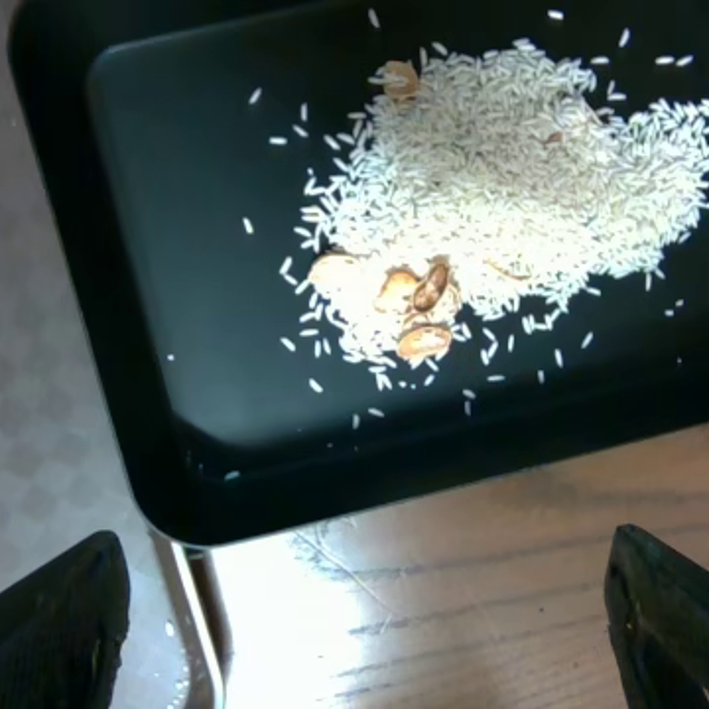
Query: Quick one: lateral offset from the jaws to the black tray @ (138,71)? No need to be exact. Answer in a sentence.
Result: Lining my fingers up with the black tray @ (138,71) takes a sideways move of 8 cm left.
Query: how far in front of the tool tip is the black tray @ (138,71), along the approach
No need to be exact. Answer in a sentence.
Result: Ignoring sideways offset, the black tray @ (138,71) is ahead of the fingertips along the gripper's axis by 18 cm.
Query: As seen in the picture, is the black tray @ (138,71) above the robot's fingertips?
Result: Yes.
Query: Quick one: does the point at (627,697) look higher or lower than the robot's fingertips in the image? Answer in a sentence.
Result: In the image, the point at (627,697) appears lower than the robot's fingertips.
